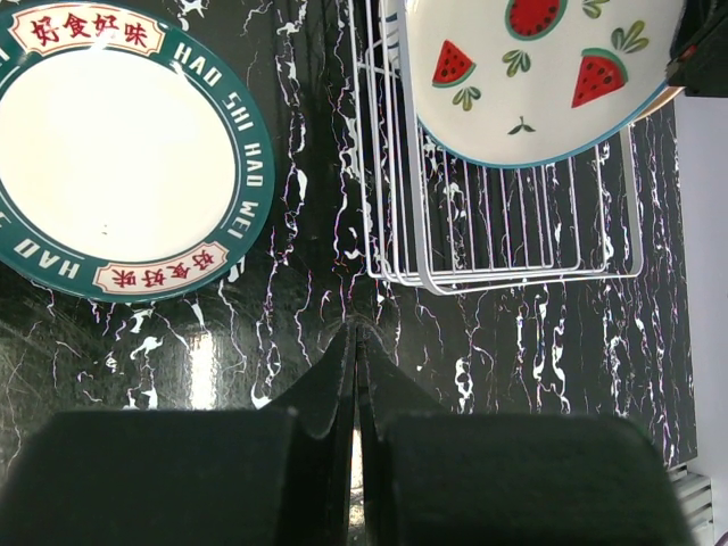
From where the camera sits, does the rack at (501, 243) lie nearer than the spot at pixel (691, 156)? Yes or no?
Yes.
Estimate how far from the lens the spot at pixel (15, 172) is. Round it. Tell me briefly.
Close to 27cm.
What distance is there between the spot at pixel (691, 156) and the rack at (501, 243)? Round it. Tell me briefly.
Just about 56cm.
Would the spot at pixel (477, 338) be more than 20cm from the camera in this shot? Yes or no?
Yes.
